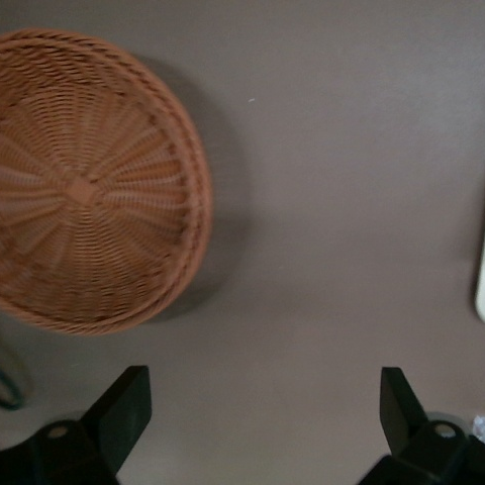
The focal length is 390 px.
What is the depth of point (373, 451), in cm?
49.8
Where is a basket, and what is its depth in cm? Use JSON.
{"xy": [91, 189], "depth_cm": 41.5}
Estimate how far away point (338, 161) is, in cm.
41.2
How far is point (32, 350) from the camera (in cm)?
48.1
